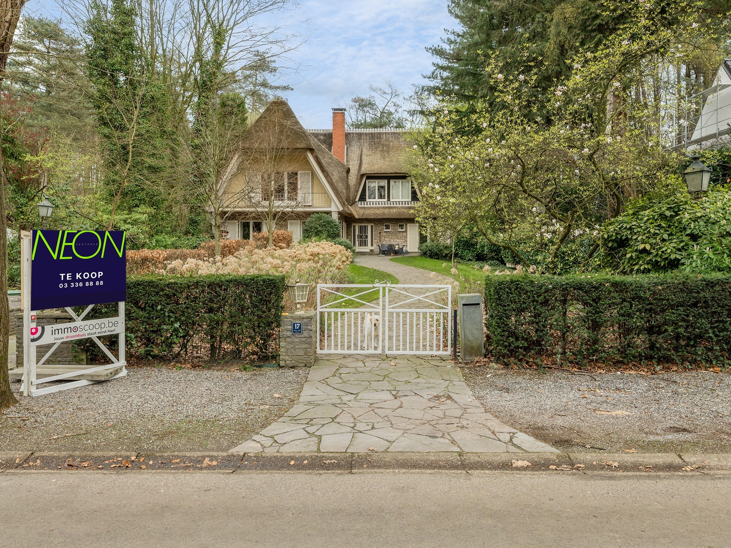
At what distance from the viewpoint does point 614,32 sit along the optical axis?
1512 cm

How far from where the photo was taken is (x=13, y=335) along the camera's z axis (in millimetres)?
10293

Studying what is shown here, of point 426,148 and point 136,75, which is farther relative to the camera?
point 426,148

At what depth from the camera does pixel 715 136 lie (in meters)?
19.8

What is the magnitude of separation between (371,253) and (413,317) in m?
24.5

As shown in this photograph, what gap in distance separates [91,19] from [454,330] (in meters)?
17.9

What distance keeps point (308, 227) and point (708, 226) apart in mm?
20071

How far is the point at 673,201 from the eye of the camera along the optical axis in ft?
31.3

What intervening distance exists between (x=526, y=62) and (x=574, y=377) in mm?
14451

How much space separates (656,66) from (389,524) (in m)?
14.4

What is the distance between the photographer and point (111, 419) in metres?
5.36

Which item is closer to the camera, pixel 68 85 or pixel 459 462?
pixel 459 462

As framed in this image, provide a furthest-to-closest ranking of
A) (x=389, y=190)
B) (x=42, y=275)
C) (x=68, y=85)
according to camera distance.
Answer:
(x=389, y=190) → (x=68, y=85) → (x=42, y=275)

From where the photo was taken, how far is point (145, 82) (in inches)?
593

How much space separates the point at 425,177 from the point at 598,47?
32.8 feet

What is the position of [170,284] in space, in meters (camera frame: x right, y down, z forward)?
(-2.84, 0.14, 7.25)

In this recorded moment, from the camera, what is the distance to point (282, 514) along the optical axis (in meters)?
3.60

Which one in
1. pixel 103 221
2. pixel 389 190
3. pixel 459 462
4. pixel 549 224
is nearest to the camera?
pixel 459 462

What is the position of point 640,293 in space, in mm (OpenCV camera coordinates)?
(3804, 264, 7150)

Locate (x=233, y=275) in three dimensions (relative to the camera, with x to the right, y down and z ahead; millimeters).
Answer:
(-1958, 20, 7371)

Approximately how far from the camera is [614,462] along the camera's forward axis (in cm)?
451

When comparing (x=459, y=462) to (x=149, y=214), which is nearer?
(x=459, y=462)

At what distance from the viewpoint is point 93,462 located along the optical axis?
14.7 ft
